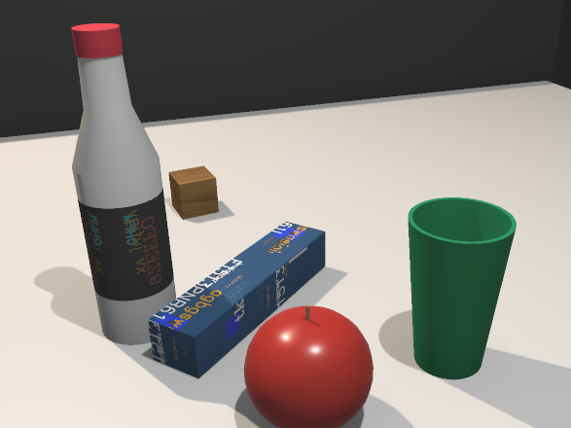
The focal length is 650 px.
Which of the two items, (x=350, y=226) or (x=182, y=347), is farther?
(x=350, y=226)

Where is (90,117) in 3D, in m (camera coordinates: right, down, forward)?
(-0.129, -0.064, 0.438)

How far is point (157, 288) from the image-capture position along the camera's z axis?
0.489m

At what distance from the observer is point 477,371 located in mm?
455

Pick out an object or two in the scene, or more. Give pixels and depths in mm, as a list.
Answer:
- cup (455, 280): 407 mm
- bottle (119, 193): 446 mm
- box (235, 299): 485 mm
- cube (194, 192): 690 mm

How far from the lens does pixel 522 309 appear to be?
1.718 ft

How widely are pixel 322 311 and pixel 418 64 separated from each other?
0.802 meters

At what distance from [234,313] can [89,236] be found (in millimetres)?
118

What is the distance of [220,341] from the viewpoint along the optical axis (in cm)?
47.3

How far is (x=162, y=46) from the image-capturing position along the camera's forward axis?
977mm

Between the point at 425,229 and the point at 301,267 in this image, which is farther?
the point at 301,267

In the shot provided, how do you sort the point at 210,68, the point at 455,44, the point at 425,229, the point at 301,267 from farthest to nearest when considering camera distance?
the point at 455,44 → the point at 210,68 → the point at 301,267 → the point at 425,229

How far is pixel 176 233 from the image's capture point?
2.190 feet

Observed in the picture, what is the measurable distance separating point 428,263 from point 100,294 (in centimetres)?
24.3

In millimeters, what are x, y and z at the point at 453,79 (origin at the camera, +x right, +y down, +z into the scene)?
(299, -239, 1140)

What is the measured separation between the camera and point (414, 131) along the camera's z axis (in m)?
0.944

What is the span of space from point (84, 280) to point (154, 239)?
14.9 cm

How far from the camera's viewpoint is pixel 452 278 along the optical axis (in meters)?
0.407
